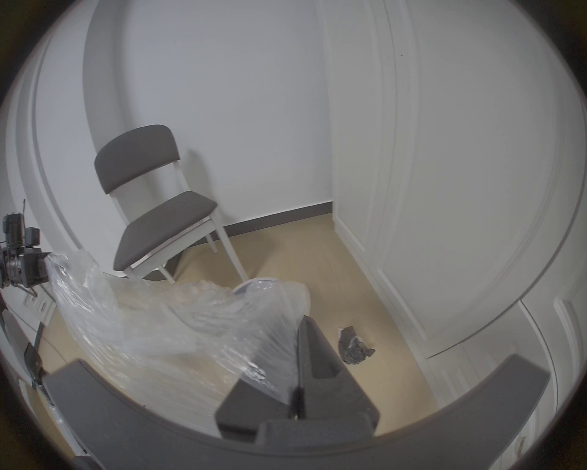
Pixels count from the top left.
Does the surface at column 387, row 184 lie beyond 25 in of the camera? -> no
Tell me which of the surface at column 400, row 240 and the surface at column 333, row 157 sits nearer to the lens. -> the surface at column 400, row 240
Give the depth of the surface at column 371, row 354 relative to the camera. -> 14.9 in
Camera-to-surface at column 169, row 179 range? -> 29.1 in
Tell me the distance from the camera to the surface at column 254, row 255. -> 35.4 in
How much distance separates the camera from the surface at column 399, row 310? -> 17.4 in
